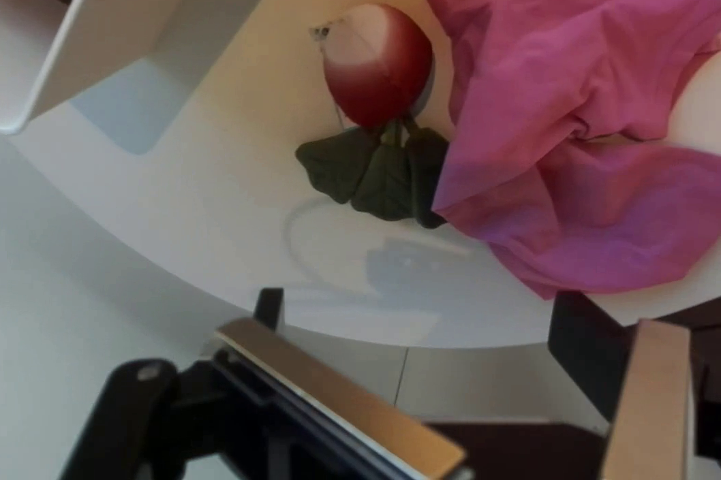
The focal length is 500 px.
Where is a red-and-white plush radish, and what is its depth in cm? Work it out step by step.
Position in the image: (373, 65)
Endpoints: (325, 82), (430, 42)
Size in the image = √((430 - 325)² + (82 - 42)²) = 112 px
Actual size ≈ 8.4 cm
Depth = focal length · actual size / size in the image = 500 · 8.4 / 112 = 37.5 cm
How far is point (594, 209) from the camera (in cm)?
38.0
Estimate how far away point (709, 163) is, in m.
0.35
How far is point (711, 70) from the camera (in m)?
0.32
